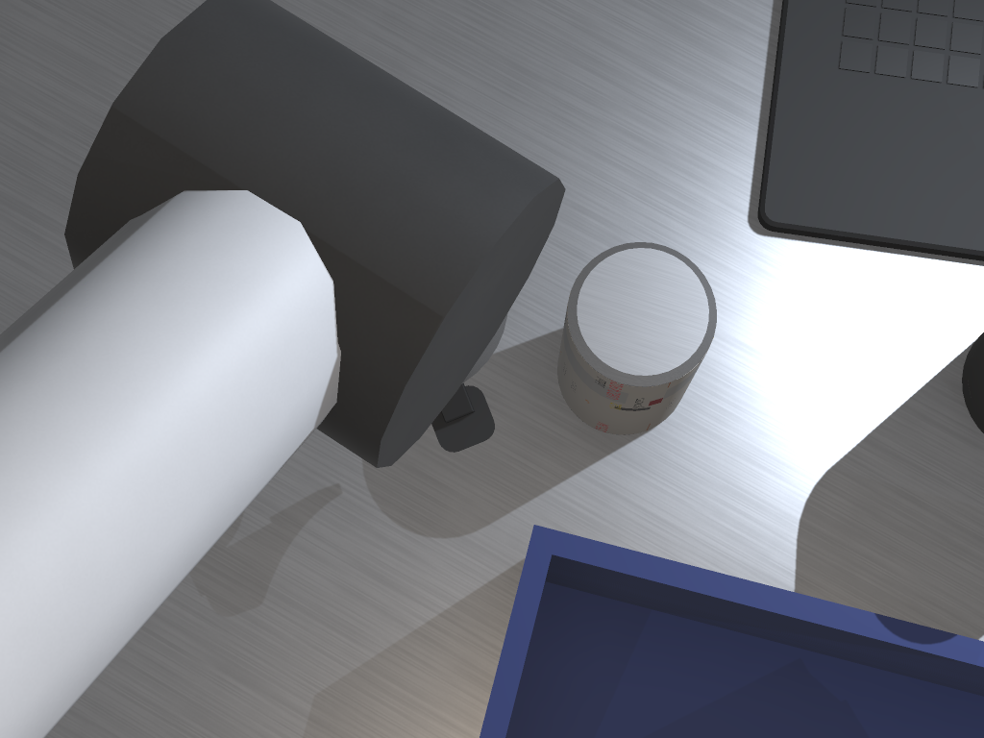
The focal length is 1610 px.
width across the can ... 6.3 cm.
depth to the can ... 70.2 cm.
